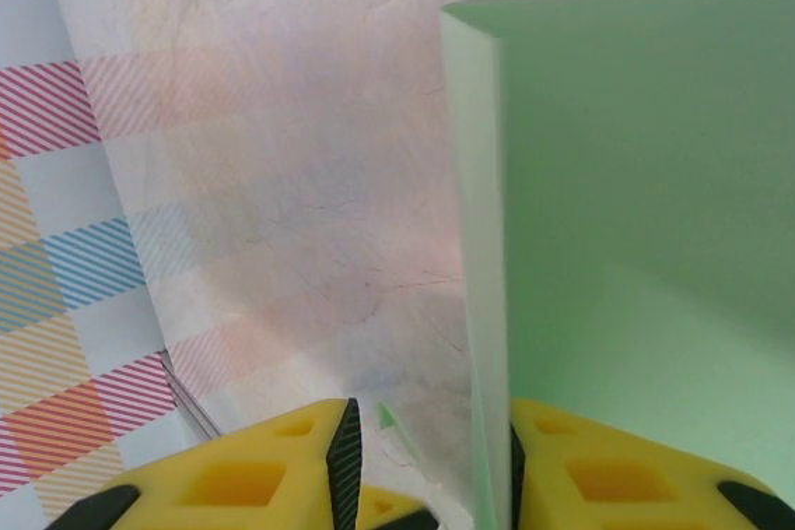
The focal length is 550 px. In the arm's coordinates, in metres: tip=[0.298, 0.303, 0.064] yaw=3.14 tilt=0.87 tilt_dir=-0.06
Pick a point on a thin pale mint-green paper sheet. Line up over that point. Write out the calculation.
Thin pale mint-green paper sheet: pixel (662, 153)
Going straight down, the gripper lands at: (590, 317)
Gap right in the image ≈ 0.010 m
Gap up in the image ≈ 0.039 m
Image right, in the arm's axes = (cos(yaw), sin(yaw)) = (cos(3.14), sin(3.14)) = (-1.000, 0.002)
Image up, in the arm's axes = (-sin(yaw), cos(yaw)) = (-0.002, -1.000)
Move = gap right · image right + gap up · image up = 0.010 · (-1.000, 0.002) + 0.039 · (-0.002, -1.000) = (-0.010, -0.039) m
Goal = tip + move = (0.298, 0.303) + (-0.010, -0.039) = (0.288, 0.264) m
Distance to move = √((-0.010)² + (-0.039)²) = 0.040 m
Lined up before moving (within 0.02 m)? 0.040 ≥ 0.02, so no
